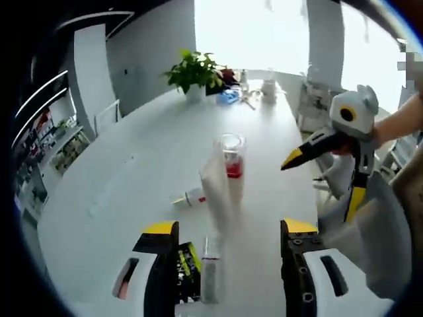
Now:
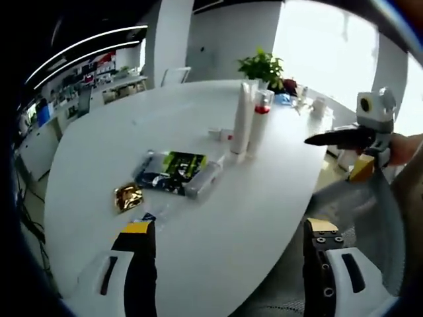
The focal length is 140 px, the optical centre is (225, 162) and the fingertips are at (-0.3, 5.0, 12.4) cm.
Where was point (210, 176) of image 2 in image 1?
[216, 277]
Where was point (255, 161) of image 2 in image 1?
[244, 217]
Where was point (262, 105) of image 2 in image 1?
[234, 165]
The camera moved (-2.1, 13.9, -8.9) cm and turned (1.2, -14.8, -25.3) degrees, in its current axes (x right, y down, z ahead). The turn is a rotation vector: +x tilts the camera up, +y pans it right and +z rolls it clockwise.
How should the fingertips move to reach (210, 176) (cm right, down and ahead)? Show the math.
Match in image 1: (216, 277)
Lens distortion: too large to triangulate
Depth by eye ≈ 25.4 cm
Right of the camera = (x - centre x) · depth / focal length = (210 - 225) · 25.4 / 140 = -2.7 cm
Down from the camera = (y - centre y) · depth / focal length = (176 - 162) · 25.4 / 140 = 2.5 cm
Offset = (right, down, depth) - fingertips = (-2.7, 2.5, 25.4) - (-0.3, 5.0, 12.4) = (-2.4, -2.5, 13.0) cm
Would closing now pinch that exact spot? no
